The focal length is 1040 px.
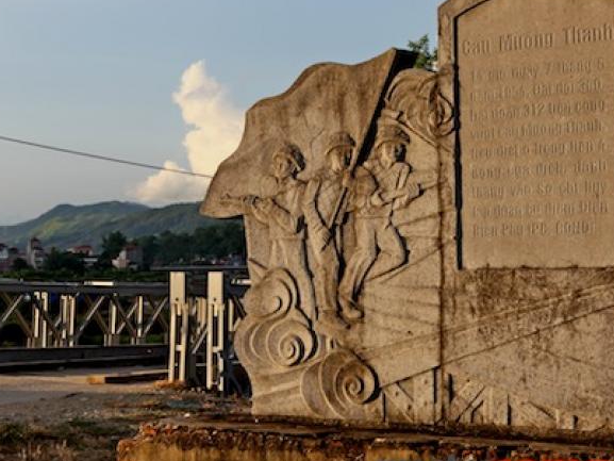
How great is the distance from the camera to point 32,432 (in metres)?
10.2

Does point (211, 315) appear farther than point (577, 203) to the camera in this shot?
Yes

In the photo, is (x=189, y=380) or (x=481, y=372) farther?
(x=189, y=380)

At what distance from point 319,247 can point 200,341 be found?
963 centimetres

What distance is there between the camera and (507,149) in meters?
6.36

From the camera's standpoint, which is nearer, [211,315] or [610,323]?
[610,323]

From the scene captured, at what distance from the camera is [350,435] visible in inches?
245

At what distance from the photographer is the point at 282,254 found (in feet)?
22.8

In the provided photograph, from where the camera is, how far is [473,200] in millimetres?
6442

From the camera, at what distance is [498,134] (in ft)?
21.0

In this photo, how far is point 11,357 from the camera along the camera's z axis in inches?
740

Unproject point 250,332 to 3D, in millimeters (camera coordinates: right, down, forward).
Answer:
(-382, 692, 7003)

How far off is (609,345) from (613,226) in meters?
0.69

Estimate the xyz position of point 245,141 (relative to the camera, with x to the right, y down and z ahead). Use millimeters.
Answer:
(-427, -617, 7157)

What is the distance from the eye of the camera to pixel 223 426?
6562mm

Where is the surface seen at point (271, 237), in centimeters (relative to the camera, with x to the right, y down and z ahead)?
(-24, 5, 700)

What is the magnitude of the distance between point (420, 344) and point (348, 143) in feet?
4.53

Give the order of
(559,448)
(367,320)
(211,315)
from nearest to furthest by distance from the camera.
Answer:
1. (559,448)
2. (367,320)
3. (211,315)

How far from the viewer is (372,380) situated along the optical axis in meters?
6.60

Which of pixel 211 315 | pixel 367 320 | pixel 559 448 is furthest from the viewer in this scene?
pixel 211 315

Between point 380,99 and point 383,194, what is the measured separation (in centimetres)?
62

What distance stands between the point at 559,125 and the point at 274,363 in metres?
2.40

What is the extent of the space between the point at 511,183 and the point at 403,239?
2.48ft
